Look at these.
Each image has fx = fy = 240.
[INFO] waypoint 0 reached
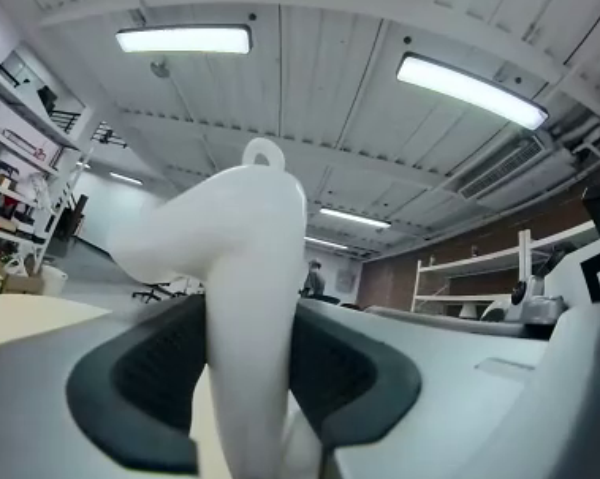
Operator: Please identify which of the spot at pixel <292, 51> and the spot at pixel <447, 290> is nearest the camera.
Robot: the spot at pixel <292, 51>
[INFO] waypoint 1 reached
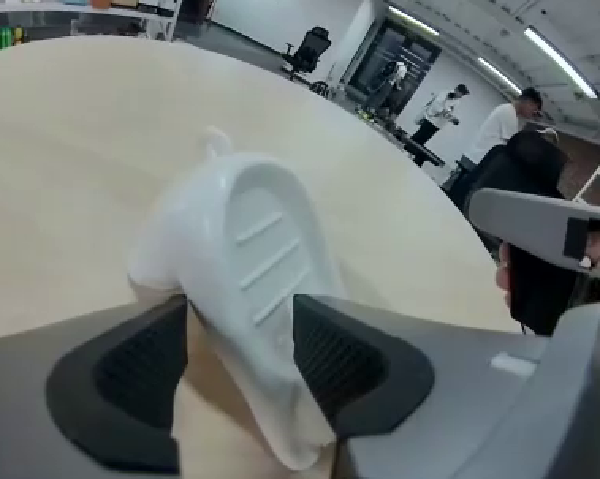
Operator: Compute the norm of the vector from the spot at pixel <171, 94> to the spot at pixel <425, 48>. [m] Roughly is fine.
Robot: 7.0 m
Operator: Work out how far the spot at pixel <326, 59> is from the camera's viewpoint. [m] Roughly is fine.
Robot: 4.1 m
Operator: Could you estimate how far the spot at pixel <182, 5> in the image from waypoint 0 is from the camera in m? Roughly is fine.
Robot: 1.1 m
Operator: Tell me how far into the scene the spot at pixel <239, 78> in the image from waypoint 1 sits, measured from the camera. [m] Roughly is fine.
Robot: 0.5 m
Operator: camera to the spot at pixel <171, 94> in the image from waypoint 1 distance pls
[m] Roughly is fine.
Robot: 0.3 m
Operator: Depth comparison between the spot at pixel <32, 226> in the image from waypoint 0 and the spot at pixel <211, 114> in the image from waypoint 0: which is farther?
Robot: the spot at pixel <211, 114> in the image from waypoint 0
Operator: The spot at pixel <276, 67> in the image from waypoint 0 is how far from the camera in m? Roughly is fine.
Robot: 1.7 m
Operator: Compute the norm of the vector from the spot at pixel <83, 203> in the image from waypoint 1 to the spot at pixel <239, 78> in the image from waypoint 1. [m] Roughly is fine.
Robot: 0.5 m
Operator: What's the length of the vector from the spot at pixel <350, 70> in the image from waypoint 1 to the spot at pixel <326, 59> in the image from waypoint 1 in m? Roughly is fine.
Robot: 1.3 m
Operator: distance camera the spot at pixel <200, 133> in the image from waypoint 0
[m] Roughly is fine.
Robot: 2.7 m
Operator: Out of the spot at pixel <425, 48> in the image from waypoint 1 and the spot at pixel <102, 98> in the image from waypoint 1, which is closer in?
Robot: the spot at pixel <102, 98> in the image from waypoint 1
